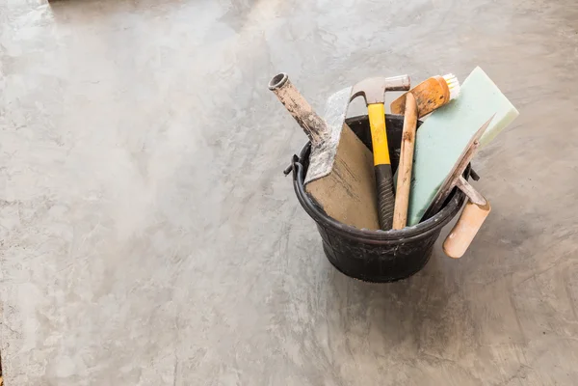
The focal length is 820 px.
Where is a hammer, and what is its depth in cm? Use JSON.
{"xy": [380, 139], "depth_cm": 138.1}
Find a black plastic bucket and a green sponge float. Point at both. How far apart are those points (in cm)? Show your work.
Black plastic bucket: pixel (374, 244), depth ≈ 127.4 cm
Green sponge float: pixel (455, 136), depth ≈ 133.7 cm
Difference across the image ≈ 22.1 cm
Depth difference = 133.7 − 127.4 = 6.3 cm
Distance = √(difference across the image² + depth difference²) = √(22.1² + 6.3²) = 23.0 cm
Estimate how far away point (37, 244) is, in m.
1.590
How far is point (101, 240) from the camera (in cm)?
158.2
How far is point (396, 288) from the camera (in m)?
1.440
